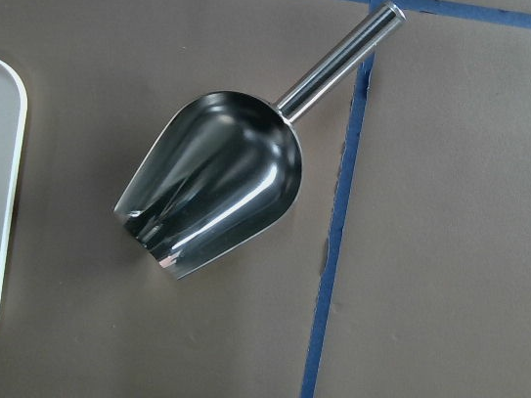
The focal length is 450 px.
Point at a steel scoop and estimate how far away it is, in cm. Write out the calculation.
Pixel: (217, 178)
Edge pixels: (145, 248), (390, 3)
Span in the image = sqrt((390 - 145)**2 + (248 - 3)**2) = 346 px
True span ~ 23.5 cm
Depth = focal length * true span / span in the image = 450 * 23.5 / 346 = 30.6 cm
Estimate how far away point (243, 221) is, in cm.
31.1
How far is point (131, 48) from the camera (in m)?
0.334
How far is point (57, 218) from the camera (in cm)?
34.5
